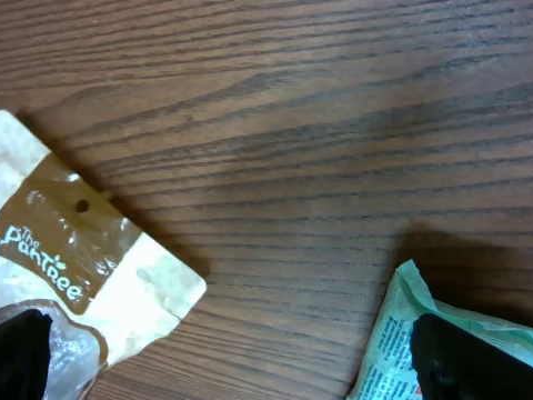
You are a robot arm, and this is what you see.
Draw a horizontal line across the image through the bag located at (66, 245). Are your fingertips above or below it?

The fingertips appear below the bag located at (66, 245) in the image.

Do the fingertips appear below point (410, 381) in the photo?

No.

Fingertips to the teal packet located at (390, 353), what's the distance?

The teal packet located at (390, 353) lies roughly 3.3 inches from the fingertips.

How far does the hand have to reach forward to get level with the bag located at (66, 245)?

The fingertips would come level with the bag located at (66, 245) after a forward move of 4.3 inches.

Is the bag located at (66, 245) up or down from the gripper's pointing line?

To aim directly at the bag located at (66, 245), the end effector must shift, in its own frame, down.

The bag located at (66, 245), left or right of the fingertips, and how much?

The side offset from the fingertips to the bag located at (66, 245) works out to 4.1 inches to the left.

